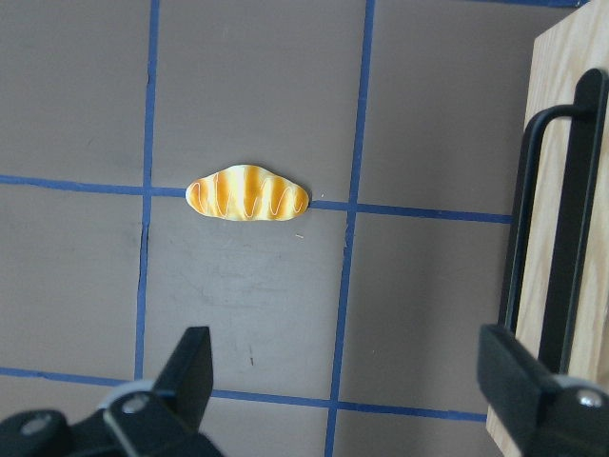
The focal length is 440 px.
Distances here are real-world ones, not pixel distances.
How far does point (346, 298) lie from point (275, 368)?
0.12 metres

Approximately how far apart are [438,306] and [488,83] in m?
0.27

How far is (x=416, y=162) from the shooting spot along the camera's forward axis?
51.5cm

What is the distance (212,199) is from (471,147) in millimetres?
307

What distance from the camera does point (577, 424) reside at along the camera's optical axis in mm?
93

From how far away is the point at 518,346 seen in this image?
12.1cm

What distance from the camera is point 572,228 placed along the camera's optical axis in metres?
0.29

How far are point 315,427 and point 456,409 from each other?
17.3cm

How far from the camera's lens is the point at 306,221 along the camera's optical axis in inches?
20.76

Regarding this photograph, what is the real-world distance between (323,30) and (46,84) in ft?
1.11

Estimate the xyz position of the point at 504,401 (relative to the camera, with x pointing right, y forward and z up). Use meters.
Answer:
(0.054, 0.120, -0.047)

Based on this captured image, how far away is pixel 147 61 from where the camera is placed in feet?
1.72

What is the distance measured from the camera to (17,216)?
0.54 meters

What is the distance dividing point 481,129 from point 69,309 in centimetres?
54.1

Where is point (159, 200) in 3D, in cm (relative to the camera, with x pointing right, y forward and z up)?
(-17.8, 53.4, 3.6)

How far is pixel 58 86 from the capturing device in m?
0.53

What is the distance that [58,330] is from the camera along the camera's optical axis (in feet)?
1.80

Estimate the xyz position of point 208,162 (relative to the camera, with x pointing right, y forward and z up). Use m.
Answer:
(-0.117, 0.527, 0.081)
